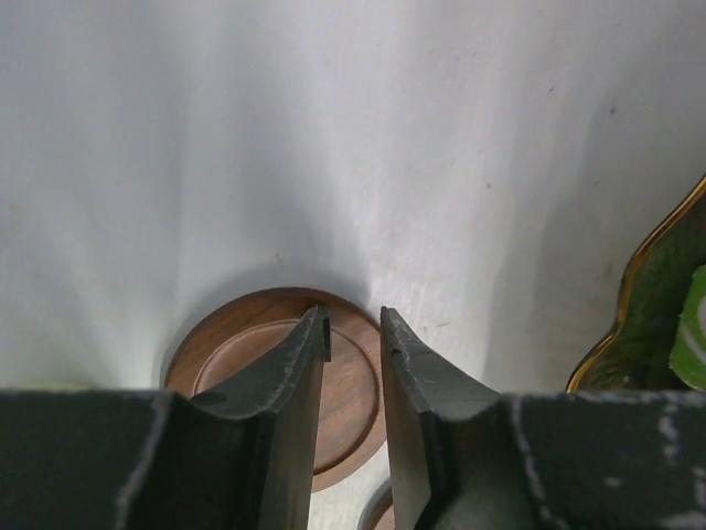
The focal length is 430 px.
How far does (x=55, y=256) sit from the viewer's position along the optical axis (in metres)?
0.14

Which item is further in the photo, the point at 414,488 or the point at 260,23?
the point at 260,23

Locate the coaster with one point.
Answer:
[254, 353]

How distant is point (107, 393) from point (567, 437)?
0.04 m

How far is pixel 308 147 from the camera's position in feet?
0.48

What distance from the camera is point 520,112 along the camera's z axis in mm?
157

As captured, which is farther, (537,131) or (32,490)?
(537,131)

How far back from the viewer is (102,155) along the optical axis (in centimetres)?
13.5

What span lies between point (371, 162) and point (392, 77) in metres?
0.03

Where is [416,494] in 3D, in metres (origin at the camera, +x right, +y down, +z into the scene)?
(0.009, 0.036, 0.068)

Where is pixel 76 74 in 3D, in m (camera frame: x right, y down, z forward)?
(-0.084, -0.058, 0.127)

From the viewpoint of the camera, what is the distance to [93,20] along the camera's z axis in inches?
4.90

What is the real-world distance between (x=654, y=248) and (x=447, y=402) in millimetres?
121

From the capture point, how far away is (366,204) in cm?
15.6

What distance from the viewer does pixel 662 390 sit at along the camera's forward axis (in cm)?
20.1

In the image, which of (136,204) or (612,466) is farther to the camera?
(136,204)

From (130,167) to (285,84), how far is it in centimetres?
5.6

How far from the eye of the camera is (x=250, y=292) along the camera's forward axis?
0.16 meters
